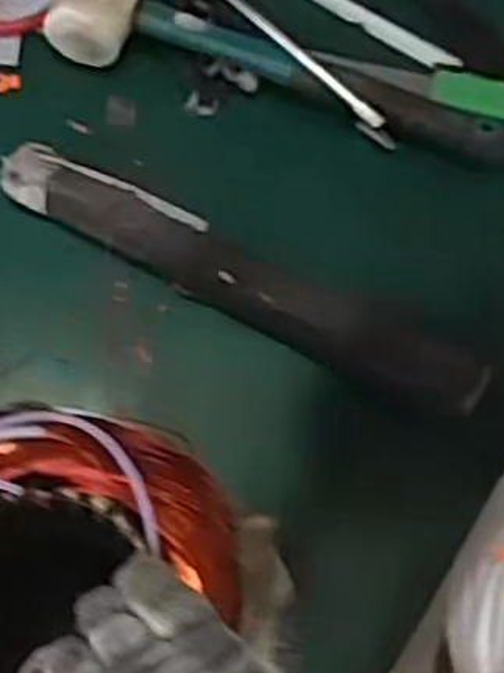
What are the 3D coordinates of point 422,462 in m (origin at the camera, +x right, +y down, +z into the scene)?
(0.096, 0.072, 0.571)

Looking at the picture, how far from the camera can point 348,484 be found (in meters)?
0.571

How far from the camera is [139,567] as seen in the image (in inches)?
13.10

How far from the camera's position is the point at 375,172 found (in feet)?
2.115

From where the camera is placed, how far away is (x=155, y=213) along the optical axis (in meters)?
0.569

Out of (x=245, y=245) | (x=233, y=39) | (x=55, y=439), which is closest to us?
(x=55, y=439)

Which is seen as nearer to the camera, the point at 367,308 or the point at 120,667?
the point at 120,667

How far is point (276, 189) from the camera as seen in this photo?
0.659 meters

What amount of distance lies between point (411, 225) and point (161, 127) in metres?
0.173

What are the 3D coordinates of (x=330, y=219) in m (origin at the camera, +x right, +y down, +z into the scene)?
(0.050, -0.075, 0.669)

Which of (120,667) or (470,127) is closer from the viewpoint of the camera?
(120,667)

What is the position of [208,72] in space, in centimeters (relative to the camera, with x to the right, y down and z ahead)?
(-2.7, -16.0, 63.0)

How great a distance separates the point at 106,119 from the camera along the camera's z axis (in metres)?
0.623

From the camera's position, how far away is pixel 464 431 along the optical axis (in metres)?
0.570

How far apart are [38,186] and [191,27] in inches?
5.43

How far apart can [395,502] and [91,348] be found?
0.641 ft

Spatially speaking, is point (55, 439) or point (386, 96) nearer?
point (55, 439)

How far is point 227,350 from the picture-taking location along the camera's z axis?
57.5cm

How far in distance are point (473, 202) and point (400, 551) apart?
0.227m

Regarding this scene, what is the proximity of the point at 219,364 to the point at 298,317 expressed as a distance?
0.176ft

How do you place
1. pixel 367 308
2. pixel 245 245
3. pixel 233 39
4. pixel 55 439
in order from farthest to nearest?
pixel 245 245 > pixel 233 39 > pixel 367 308 > pixel 55 439

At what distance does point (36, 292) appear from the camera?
22.89 inches

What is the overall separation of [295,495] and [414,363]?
0.100 m
